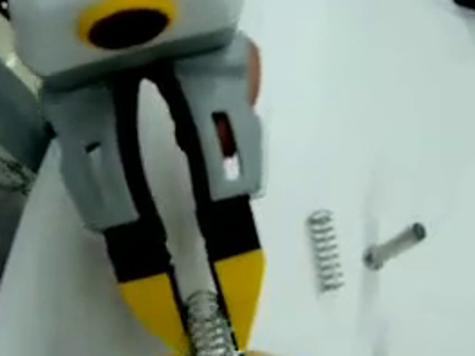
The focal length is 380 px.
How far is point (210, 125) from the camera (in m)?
0.144
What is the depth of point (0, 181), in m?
0.291
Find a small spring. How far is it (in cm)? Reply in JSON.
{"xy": [320, 224], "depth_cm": 24.3}
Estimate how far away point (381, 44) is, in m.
0.342
